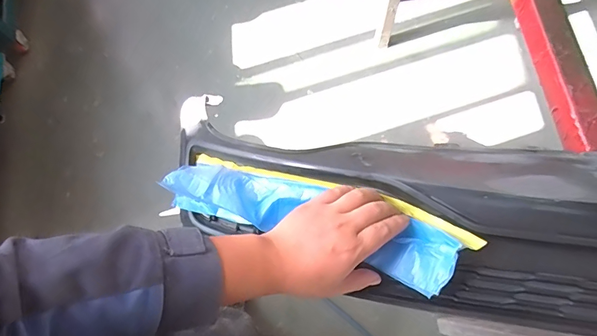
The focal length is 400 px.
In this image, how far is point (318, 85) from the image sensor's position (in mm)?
1376

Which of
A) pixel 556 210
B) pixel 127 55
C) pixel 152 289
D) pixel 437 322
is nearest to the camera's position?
pixel 152 289

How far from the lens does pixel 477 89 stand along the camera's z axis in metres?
1.338

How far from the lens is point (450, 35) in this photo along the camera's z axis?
1424mm

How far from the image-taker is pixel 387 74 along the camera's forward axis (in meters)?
1.364

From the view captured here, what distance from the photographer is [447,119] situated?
4.340ft

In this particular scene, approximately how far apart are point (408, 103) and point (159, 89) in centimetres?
83.4

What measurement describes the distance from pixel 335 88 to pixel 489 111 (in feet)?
1.646

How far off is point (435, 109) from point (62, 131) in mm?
1268

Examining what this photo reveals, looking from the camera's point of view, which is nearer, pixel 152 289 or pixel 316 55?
pixel 152 289

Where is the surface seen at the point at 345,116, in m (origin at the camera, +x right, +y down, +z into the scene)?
(0.157, -0.174, 1.355)

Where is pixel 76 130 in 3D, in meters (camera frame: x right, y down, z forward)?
(-0.750, -0.128, 1.368)

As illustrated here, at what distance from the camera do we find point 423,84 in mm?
1360

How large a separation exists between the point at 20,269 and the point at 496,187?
42.2 cm

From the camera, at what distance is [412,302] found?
0.442m

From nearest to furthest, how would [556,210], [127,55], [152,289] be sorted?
1. [152,289]
2. [556,210]
3. [127,55]

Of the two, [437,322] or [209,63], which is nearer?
[437,322]

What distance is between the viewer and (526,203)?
0.406 m

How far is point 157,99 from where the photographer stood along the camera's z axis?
135.3 cm

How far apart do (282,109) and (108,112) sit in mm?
596

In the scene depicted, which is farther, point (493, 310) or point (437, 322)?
point (437, 322)

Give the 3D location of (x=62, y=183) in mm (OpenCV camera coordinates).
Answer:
(-786, 53, 1348)

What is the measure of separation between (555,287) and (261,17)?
1.233 m
